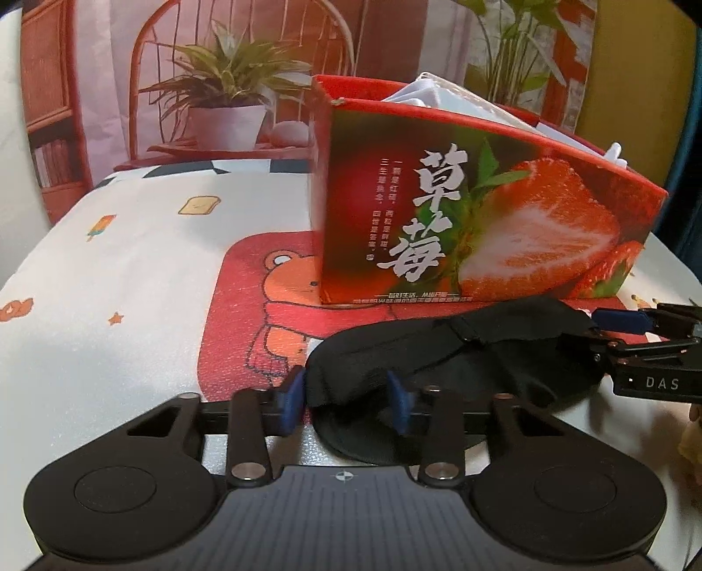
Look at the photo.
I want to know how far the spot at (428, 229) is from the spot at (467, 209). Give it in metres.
Approximately 0.024 m.
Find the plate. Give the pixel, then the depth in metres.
I don't see a plate.
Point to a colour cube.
The camera can't see the colour cube from here.
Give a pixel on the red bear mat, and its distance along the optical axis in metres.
(246, 316), 0.213 m
